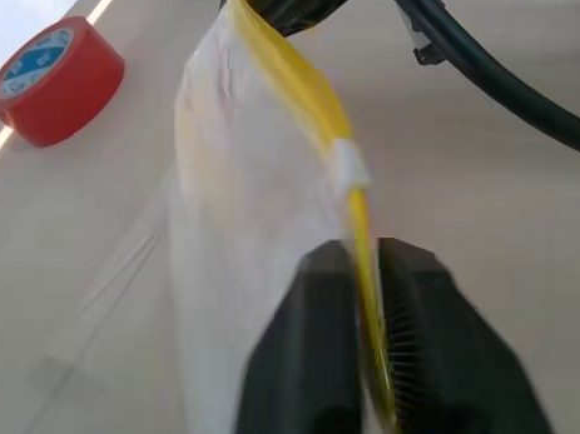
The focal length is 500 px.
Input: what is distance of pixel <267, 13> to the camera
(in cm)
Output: 16.8
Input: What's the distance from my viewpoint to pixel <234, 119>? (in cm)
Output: 15.9
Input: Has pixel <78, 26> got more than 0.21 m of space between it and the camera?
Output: yes
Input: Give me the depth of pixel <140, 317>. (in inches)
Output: 9.5
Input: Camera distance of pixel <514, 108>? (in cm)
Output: 11.2
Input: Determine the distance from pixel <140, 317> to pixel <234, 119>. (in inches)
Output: 5.0
